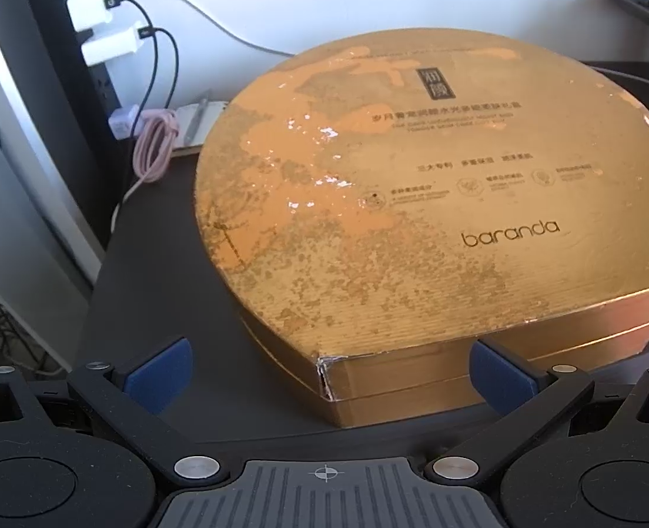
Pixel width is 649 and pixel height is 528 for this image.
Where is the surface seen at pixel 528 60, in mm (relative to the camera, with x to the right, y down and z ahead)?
(182, -180, 331)

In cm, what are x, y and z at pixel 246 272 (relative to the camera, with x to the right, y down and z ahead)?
(-4.2, 0.5, 23.0)

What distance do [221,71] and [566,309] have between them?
0.524m

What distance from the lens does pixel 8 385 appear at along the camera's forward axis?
3.06 inches

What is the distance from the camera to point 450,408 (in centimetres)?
25.6

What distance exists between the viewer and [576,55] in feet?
1.790

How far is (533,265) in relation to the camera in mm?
208

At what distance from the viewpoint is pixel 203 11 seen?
0.477 metres

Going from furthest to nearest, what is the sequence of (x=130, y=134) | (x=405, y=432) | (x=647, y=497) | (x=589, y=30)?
(x=589, y=30) → (x=130, y=134) → (x=405, y=432) → (x=647, y=497)

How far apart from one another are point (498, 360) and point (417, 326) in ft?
0.265

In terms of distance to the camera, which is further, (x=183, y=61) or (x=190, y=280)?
(x=183, y=61)

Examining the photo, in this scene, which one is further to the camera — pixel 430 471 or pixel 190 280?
pixel 190 280

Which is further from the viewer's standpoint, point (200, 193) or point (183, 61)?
point (183, 61)

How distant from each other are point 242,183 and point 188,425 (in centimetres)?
16.8

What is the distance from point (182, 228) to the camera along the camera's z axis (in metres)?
0.410

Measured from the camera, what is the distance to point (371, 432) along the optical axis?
261mm

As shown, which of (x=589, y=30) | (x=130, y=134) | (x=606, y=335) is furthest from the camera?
(x=589, y=30)

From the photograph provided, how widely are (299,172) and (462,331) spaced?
0.141 metres

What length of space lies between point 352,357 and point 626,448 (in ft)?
0.477

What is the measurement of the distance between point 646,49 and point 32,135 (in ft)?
2.946

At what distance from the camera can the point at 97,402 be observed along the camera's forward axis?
0.078 m

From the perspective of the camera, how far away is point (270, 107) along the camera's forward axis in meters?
0.318

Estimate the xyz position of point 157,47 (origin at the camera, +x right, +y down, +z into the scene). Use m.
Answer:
(-0.225, -0.284, 0.502)
